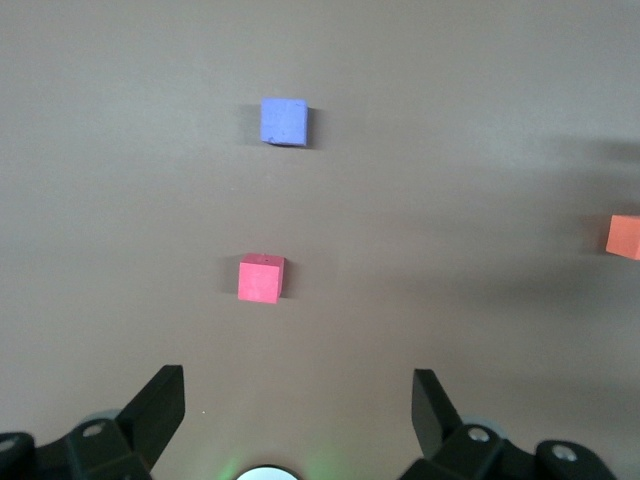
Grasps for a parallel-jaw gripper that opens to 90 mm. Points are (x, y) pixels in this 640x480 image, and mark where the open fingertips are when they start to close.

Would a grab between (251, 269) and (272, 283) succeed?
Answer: No

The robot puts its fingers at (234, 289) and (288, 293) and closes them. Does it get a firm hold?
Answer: Yes

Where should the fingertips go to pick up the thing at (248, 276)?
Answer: [[236, 274], [287, 279]]

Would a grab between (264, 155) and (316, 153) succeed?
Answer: No

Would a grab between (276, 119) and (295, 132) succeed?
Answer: No

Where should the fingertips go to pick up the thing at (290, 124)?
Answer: [[257, 123], [313, 125]]

